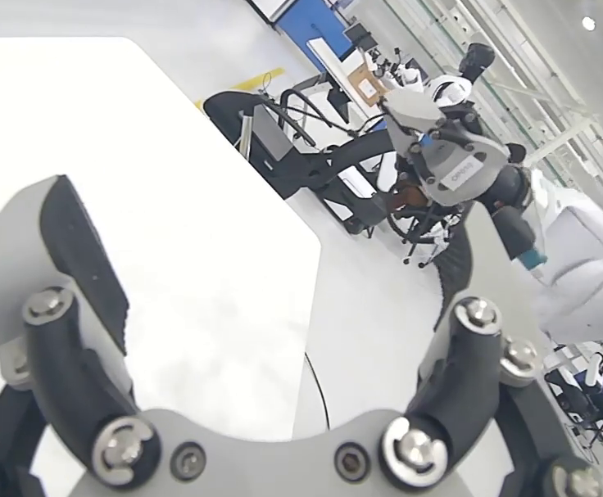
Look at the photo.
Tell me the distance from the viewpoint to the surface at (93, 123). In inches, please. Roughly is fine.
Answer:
20 in
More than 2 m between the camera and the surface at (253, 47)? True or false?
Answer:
true
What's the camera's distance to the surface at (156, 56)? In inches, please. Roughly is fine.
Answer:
88 in
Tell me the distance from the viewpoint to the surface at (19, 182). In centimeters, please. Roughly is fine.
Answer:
36 cm
